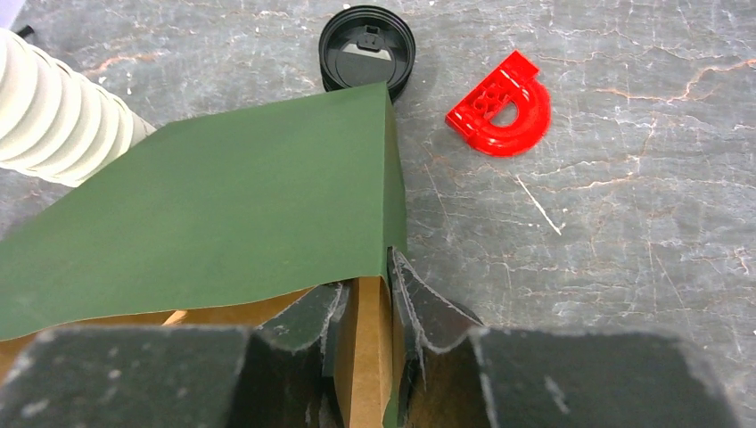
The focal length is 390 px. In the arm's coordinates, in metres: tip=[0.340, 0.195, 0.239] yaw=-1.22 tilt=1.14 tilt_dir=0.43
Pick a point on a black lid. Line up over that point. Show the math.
Black lid: pixel (365, 46)
Going straight down, the gripper lands at: (372, 258)
Gap right in the image ≈ -0.038 m
Gap up in the image ≈ 0.231 m
Image right, in the arm's axes = (cos(yaw), sin(yaw)) = (cos(-1.22), sin(-1.22)) = (0.344, -0.939)
Image up, in the arm's axes = (-sin(yaw), cos(yaw)) = (0.939, 0.344)
Move = gap right * image right + gap up * image up = -0.038 * (0.344, -0.939) + 0.231 * (0.939, 0.344) = (0.204, 0.115) m
New position = tip + move = (0.340, 0.195) + (0.204, 0.115) = (0.544, 0.310) m
Length of the move = sqrt(0.204^2 + 0.115^2) = 0.234 m
Lined up to begin with (within 0.02 m)? 0.234 >= 0.02, so no
